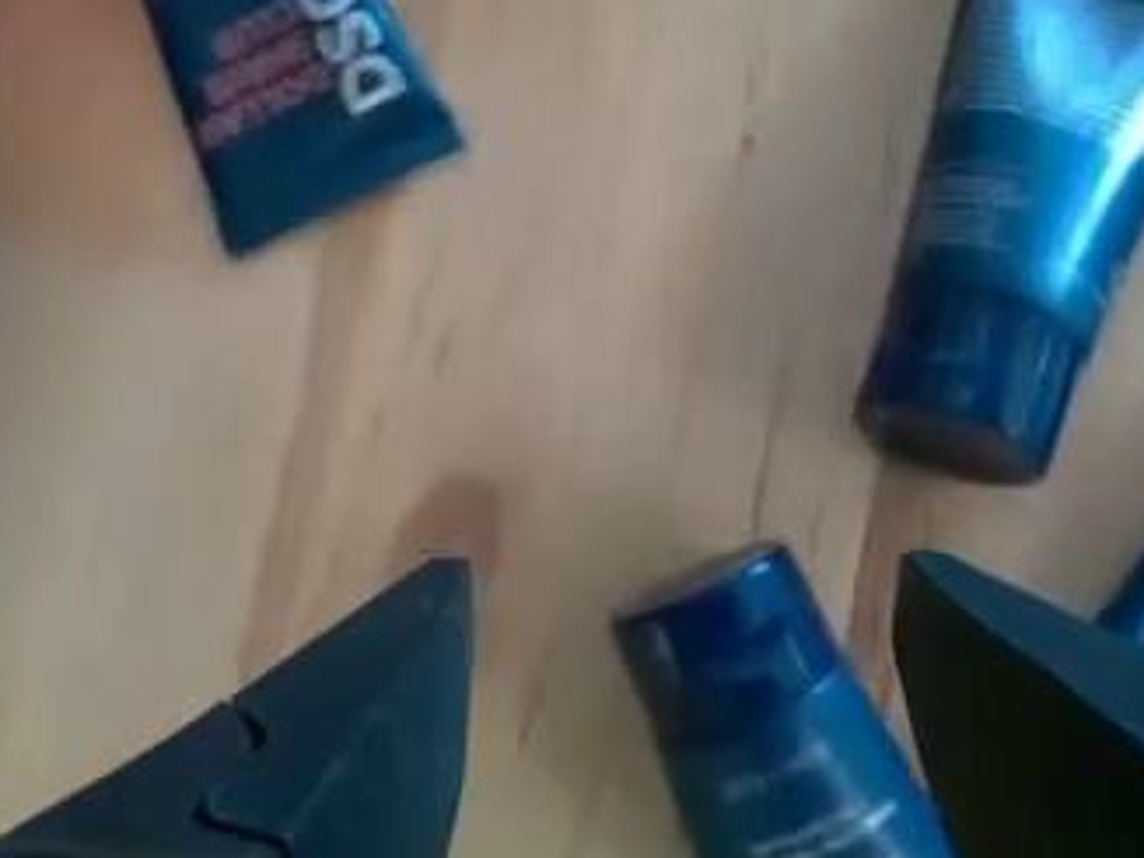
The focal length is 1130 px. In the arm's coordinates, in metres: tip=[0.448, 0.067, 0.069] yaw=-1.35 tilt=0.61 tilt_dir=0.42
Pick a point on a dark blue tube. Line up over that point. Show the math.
Dark blue tube: pixel (820, 842)
Going straight down, the gripper lands at: (723, 613)
Gap right in the image: about 0.013 m
Gap up in the image: about -0.031 m
Image right, in the arm's axes = (cos(yaw), sin(yaw)) = (cos(-1.35), sin(-1.35)) = (0.219, -0.976)
Image up, in the arm's axes = (-sin(yaw), cos(yaw)) = (0.976, 0.219)
Move = gap right * image right + gap up * image up = 0.013 * (0.219, -0.976) + (-0.031) * (0.976, 0.219) = (-0.027, -0.019) m
New position = tip + move = (0.448, 0.067) + (-0.027, -0.019) = (0.421, 0.048) m
Length of the move = sqrt((-0.027)^2 + (-0.019)^2) = 0.033 m
Lined up before moving (within 0.02 m)? 0.033 >= 0.02, so no
